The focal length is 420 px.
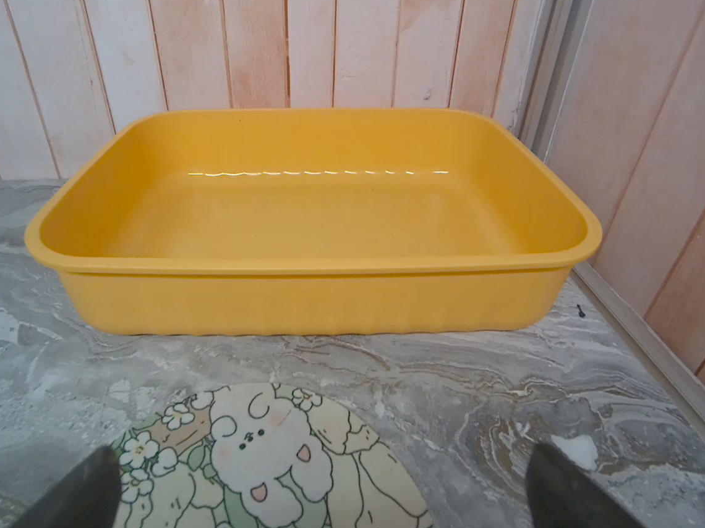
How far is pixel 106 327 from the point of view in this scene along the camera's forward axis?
0.864 feet

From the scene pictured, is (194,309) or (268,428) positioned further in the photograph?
(194,309)

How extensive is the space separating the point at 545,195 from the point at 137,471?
0.30m

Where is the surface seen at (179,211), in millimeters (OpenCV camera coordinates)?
(-171, -49, 395)

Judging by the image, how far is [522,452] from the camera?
22.8cm

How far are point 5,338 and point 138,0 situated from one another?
0.32 metres

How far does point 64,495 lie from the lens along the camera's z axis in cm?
7.8

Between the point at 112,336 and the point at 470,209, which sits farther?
the point at 470,209

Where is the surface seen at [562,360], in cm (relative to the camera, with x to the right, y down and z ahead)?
(13.3, 5.7, 27.8)

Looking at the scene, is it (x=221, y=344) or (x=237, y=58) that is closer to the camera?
(x=221, y=344)

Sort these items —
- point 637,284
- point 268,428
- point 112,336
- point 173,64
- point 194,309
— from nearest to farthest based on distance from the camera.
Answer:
point 268,428
point 194,309
point 112,336
point 637,284
point 173,64

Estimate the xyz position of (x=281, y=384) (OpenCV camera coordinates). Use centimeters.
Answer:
(-4.4, 6.7, 25.5)

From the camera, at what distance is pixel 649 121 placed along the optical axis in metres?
0.37

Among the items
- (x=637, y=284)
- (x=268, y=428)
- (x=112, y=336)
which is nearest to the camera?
(x=268, y=428)

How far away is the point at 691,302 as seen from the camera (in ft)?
1.13

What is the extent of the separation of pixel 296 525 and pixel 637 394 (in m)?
0.21

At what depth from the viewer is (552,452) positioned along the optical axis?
9.3 cm

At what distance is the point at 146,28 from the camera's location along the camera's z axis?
0.40 meters

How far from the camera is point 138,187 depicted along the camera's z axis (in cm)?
36.8

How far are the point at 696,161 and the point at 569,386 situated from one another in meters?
0.21

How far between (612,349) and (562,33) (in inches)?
12.58

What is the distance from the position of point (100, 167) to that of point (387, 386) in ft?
0.86

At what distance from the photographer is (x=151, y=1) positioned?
390 millimetres
